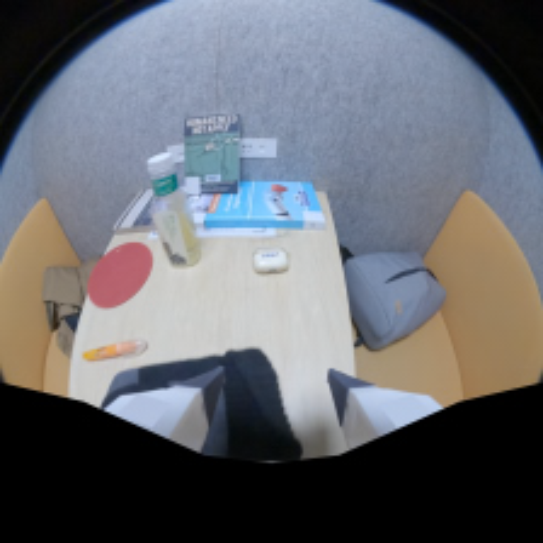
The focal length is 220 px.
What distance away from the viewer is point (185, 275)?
1.172 ft

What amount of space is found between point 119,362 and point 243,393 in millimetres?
204

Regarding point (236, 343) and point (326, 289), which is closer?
point (236, 343)

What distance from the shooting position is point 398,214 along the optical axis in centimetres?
61.6

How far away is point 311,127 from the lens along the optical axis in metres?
0.422

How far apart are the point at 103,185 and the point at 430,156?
105.4 centimetres

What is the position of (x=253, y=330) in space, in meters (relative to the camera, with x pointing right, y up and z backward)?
(-0.026, -0.083, -0.295)

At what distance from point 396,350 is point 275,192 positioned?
0.583 m

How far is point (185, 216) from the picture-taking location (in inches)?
11.98

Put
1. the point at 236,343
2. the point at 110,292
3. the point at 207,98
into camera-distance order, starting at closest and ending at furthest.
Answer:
the point at 236,343 < the point at 110,292 < the point at 207,98

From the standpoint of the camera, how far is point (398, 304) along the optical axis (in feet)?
1.573

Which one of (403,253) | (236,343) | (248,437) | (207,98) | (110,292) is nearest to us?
(248,437)

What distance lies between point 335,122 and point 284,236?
1.069 ft

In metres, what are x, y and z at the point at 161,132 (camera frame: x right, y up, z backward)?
(-0.289, 0.369, -0.402)

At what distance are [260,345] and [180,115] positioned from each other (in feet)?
1.788

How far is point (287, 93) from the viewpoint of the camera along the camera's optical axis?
35.3 cm

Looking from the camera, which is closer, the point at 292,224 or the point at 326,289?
the point at 326,289

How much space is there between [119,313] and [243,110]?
50.7 centimetres

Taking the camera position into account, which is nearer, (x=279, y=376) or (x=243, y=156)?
(x=279, y=376)

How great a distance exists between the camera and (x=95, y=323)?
0.901 feet

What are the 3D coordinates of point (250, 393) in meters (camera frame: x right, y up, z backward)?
(-0.023, -0.134, -0.206)

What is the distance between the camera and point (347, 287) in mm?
593

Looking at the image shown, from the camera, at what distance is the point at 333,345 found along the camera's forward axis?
28.2cm
